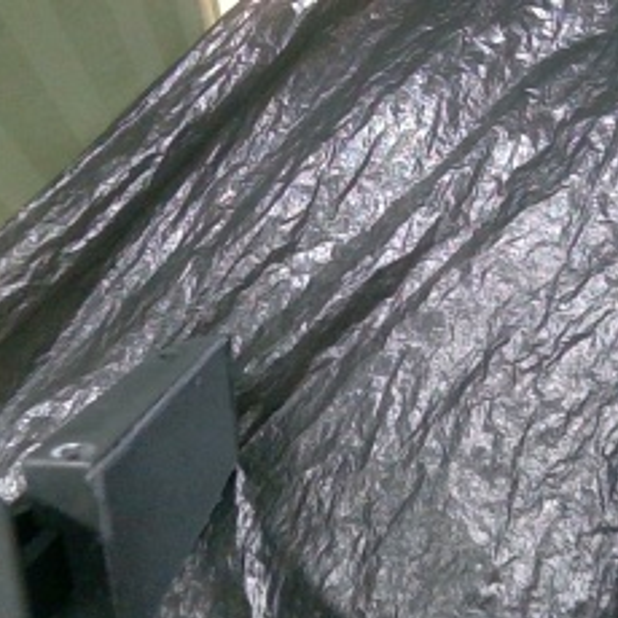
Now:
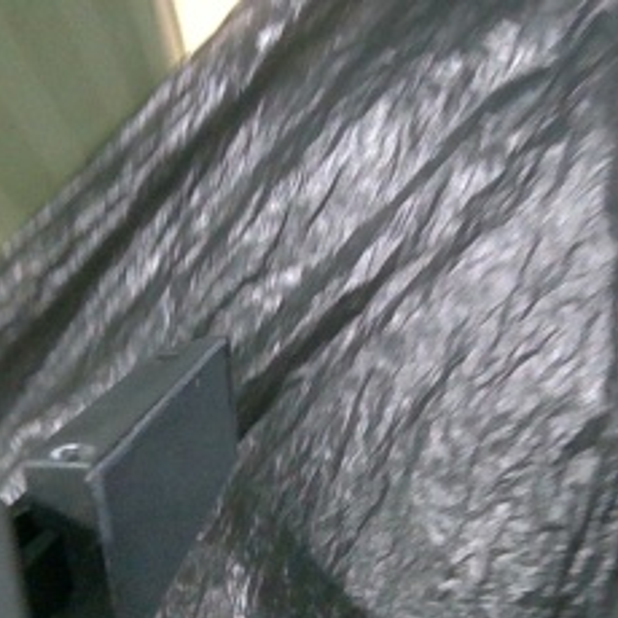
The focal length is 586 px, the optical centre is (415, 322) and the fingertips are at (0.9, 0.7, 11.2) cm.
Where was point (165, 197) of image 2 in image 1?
[191, 166]
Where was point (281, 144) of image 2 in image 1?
[313, 114]
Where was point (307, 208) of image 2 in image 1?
[340, 180]
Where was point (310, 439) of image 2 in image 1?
[337, 424]
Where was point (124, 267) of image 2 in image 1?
[146, 239]
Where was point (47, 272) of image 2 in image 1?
[63, 243]
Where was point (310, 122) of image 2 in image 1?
[344, 92]
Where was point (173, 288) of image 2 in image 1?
[195, 264]
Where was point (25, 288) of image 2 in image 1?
[40, 259]
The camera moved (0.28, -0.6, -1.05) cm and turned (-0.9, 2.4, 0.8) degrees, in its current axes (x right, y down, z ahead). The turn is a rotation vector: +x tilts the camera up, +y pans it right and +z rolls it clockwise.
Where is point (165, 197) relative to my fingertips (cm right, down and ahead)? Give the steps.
Match in image 1: (191, 166)
Lens distortion: small
Without the rotation = (191, 166) rotated by (0.9, -2.4, -0.8) degrees = (159, 157)
Parallax in y = 157 - 197 = -40 px
Pixels from centre = 157 - 322 = -165 px
Depth = (focal length * move down - pixels from centre * move ahead) / parallax = (586 * (-0.6) - (-165) * (-1.05)) / (-40) = (-351.6 - 173.25) / (-40) = -524.85 / (-40) = 13.1 cm
Right of the camera = (x - centre x) * depth / focal length = (165 - 415) * 13.1 / 586 = -5.6 cm
Down from the camera = (y - centre y) * depth / focal length = (197 - 322) * 13.1 / 586 = -2.8 cm
Offset = (right, down, depth) - fingertips = (-5.6, -2.8, 13.1) - (0.9, 0.7, 11.2) = (-6.5, -3.5, 1.9) cm
Between the fingers? no
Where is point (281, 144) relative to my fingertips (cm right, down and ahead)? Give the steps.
Match in image 1: (313, 114)
Lens distortion: small
Without the rotation = (313, 114) rotated by (0.9, -2.4, -0.8) degrees = (284, 103)
Parallax in y = 103 - 144 = -41 px
Pixels from centre = 103 - 322 = -219 px
Depth = (focal length * move down - pixels from centre * move ahead) / parallax = (586 * (-0.6) - (-219) * (-1.05)) / (-41) = (-351.6 - 229.95) / (-41) = -581.55 / (-41) = 14.2 cm
Right of the camera = (x - centre x) * depth / focal length = (281 - 415) * 14.2 / 586 = -3.2 cm
Down from the camera = (y - centre y) * depth / focal length = (144 - 322) * 14.2 / 586 = -4.3 cm
Offset = (right, down, depth) - fingertips = (-3.2, -4.3, 14.2) - (0.9, 0.7, 11.2) = (-4.1, -5.0, 3.0) cm
Between the fingers? no
